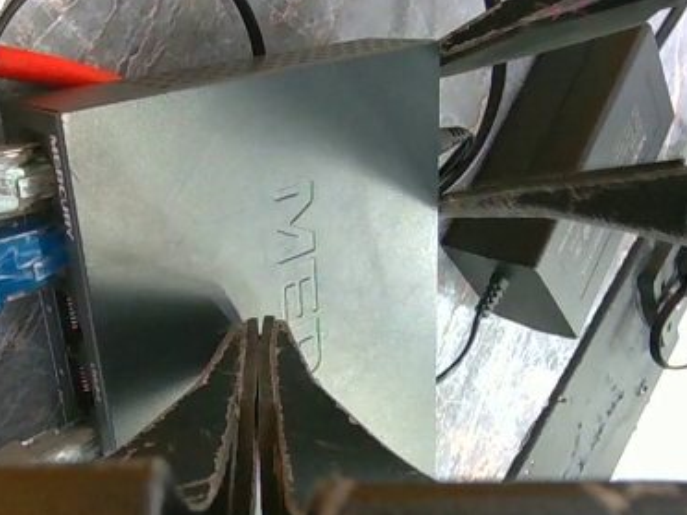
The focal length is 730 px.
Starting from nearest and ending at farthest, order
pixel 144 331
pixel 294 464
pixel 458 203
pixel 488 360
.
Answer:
pixel 294 464
pixel 144 331
pixel 458 203
pixel 488 360

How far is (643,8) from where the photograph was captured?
0.554 feet

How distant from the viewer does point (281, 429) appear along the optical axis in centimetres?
8.9

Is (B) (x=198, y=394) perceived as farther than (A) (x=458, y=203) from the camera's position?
No

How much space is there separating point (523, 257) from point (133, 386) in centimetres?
14.9

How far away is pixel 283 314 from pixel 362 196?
3.3 cm

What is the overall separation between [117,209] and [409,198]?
0.259 feet

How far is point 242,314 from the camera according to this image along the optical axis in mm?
150

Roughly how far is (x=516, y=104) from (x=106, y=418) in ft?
0.656

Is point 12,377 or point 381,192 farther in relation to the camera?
point 381,192

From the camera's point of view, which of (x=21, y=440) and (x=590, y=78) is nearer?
(x=21, y=440)

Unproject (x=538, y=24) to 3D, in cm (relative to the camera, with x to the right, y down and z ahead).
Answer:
(4.3, -5.2, 16.5)

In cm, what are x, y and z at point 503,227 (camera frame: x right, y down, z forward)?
(5.4, -1.0, 25.4)

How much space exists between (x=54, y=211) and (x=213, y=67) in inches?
2.07

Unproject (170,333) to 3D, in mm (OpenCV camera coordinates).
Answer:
(-34, 15, 138)

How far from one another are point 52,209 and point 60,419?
57 millimetres

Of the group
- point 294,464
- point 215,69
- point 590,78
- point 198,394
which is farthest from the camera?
point 590,78

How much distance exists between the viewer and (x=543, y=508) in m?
0.034

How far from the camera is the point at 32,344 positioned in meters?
0.149

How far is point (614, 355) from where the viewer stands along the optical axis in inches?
16.55

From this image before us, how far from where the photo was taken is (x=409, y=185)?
178mm

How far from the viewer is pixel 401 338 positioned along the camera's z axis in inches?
7.54

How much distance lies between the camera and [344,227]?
0.544ft
